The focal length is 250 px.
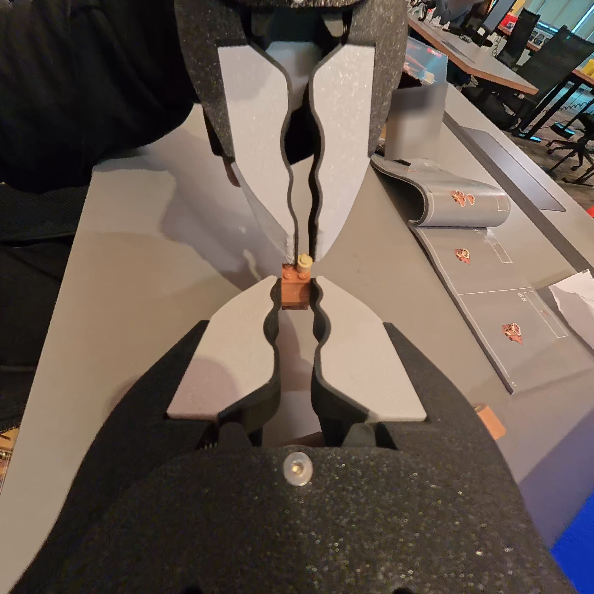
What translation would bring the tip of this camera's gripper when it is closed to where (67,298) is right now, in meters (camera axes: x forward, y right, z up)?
(0.017, -0.148, -0.010)

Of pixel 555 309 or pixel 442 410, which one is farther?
pixel 555 309

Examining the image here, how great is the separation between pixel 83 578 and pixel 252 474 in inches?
1.05

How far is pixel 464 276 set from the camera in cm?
26.9

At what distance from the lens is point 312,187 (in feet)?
0.415

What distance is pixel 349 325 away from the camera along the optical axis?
93 millimetres

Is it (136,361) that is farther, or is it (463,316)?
(463,316)

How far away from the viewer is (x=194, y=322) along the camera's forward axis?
0.174 meters

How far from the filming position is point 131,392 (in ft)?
0.222

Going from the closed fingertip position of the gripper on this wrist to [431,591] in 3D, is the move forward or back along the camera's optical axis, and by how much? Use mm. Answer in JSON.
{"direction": "back", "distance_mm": 107}

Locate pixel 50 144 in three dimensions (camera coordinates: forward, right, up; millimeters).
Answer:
(200, -198, 123)

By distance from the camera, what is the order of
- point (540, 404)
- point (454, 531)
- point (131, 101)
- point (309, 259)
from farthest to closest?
1. point (540, 404)
2. point (131, 101)
3. point (309, 259)
4. point (454, 531)

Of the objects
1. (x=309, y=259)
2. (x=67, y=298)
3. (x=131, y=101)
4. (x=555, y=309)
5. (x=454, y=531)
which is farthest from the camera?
(x=555, y=309)

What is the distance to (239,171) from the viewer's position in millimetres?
114

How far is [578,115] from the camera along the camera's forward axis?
129.76 inches

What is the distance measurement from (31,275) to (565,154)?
19.270 ft

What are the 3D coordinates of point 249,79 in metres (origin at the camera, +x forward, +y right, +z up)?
(0.103, -0.020, 0.090)

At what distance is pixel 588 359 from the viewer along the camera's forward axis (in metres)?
0.253

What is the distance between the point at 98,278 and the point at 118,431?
15.5 centimetres

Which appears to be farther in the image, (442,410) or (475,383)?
(475,383)

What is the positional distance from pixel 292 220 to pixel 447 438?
103 millimetres

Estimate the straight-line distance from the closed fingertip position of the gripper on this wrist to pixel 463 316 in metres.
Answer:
0.190

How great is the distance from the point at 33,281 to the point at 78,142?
0.122 meters

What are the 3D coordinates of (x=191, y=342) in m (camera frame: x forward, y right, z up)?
(0.084, -0.035, -0.015)

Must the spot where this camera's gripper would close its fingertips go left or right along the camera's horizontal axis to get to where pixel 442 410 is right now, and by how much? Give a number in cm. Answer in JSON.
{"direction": "right", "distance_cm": 3.8}

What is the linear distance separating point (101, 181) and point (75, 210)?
14.5 centimetres

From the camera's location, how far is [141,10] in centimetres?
15.4
